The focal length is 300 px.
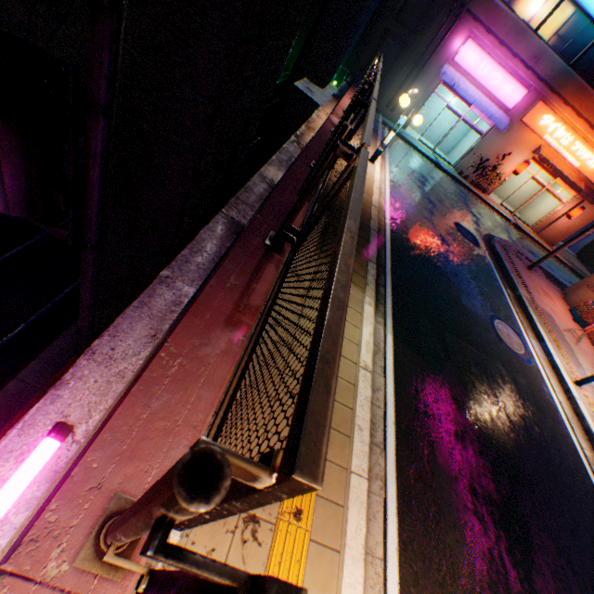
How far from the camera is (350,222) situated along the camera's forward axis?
1.38 meters

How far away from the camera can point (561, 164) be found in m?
18.6

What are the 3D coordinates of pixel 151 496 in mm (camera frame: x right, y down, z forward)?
(-271, 372, 555)

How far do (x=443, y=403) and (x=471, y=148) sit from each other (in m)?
20.3

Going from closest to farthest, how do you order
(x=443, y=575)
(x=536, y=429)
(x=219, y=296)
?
(x=219, y=296), (x=443, y=575), (x=536, y=429)

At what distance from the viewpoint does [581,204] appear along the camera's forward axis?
64.3 ft

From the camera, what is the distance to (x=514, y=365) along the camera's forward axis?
7.24 meters

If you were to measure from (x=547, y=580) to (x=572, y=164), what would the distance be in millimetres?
23324

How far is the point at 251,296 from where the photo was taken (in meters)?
2.53

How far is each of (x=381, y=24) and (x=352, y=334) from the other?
72.4 ft

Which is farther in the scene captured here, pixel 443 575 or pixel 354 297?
pixel 354 297

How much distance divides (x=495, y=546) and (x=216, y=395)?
4394 mm

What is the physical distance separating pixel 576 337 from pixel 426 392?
390 inches

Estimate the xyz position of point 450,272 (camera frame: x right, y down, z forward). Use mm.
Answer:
(4562, -730, 8820)

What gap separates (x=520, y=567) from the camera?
12.4 ft

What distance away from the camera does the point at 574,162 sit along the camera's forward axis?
18344 mm

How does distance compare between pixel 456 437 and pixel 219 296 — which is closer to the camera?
pixel 219 296

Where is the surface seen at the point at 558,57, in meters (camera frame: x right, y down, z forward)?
(13.75, -12.62, 15.62)

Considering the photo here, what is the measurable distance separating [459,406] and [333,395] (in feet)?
17.9

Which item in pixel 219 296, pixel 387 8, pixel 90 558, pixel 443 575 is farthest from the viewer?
pixel 387 8

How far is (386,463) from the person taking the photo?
370 centimetres

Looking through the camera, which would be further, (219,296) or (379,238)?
(379,238)

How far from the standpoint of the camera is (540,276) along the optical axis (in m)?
13.9
